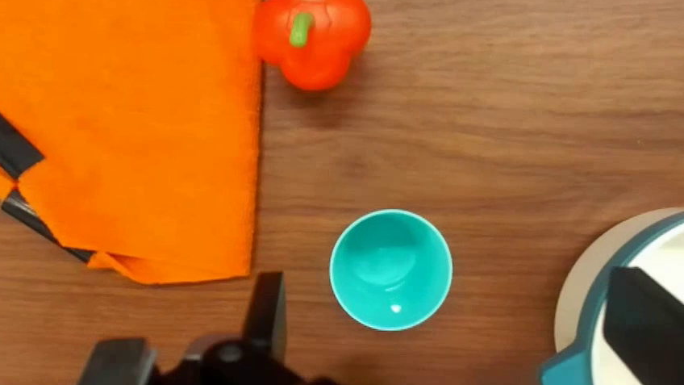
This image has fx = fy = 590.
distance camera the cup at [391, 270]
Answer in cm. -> I'd estimate 31.0 cm.
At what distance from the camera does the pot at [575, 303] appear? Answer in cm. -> Maybe 27.8 cm.
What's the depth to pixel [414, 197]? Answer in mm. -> It's 311 mm away.
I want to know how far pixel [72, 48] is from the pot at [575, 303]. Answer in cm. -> Estimated: 27.2 cm.
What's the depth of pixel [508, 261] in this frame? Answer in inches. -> About 12.2 in from the camera.
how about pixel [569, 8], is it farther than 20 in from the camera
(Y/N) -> N
